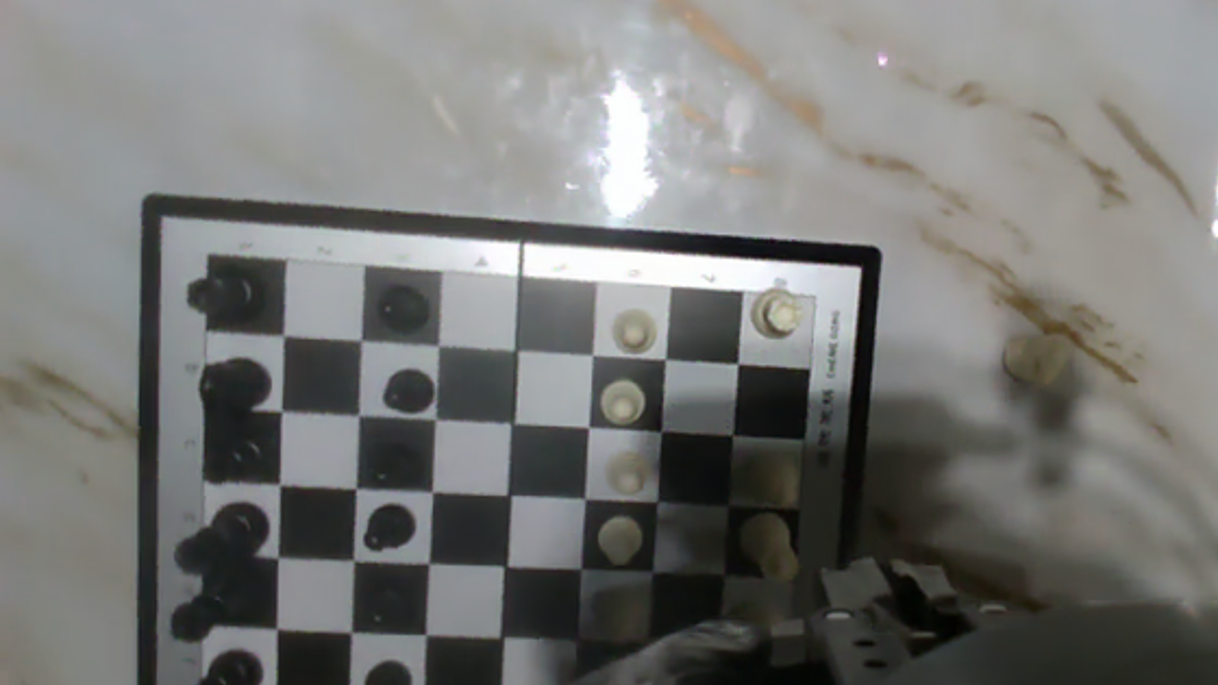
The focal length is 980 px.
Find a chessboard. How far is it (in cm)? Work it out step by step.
Position in the image: (501, 486)
Opposite edges: (141, 475), (856, 510)
Size in the image = √((856 − 141)² + (510 − 475)²) = 716 px
Actual size ≈ 21.7 cm
Distance = focal length × actual size / size in the image = 980 × 21.7 / 716 = 29.7 cm
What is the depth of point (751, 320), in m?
0.302
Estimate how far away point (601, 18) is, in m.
0.305
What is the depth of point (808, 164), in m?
0.313
